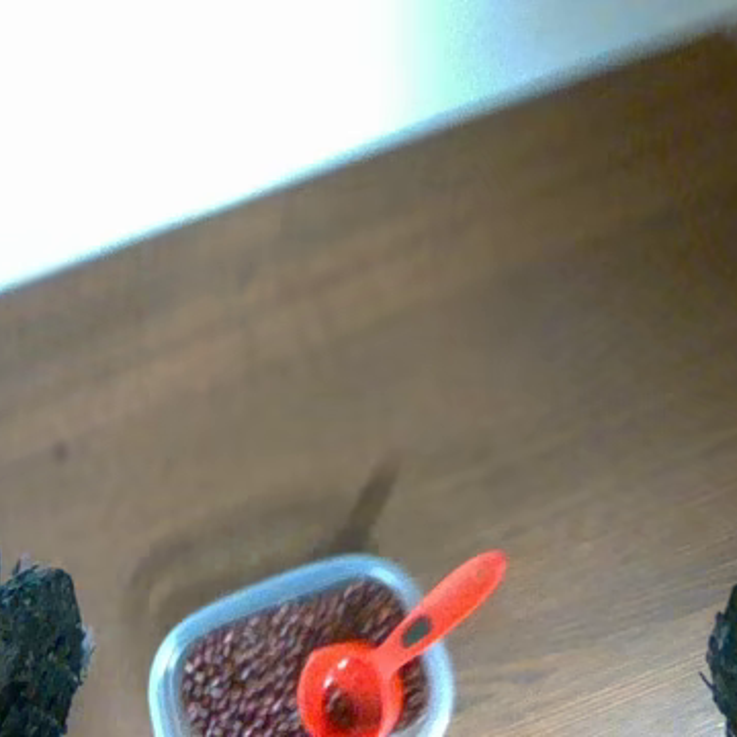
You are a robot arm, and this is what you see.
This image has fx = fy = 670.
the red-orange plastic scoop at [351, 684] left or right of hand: left
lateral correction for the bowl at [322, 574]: left
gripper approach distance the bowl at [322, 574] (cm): 22.3
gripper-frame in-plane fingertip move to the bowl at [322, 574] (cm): 4.9 to the left, 19.4 down
